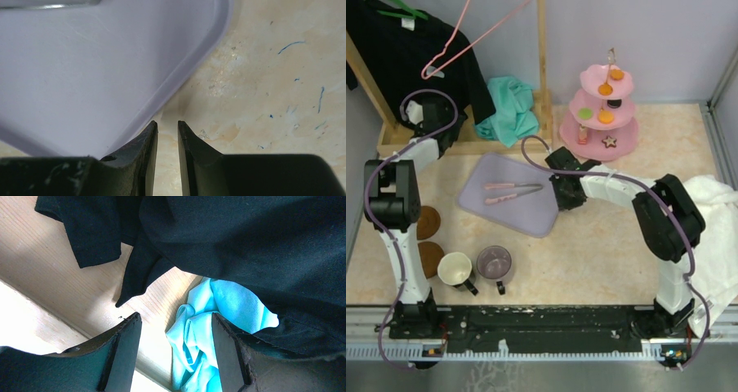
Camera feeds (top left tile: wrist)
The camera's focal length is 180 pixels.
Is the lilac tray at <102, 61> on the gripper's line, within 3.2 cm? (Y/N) N.
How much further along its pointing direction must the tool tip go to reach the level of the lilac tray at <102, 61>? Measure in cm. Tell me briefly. About 3.2 cm.
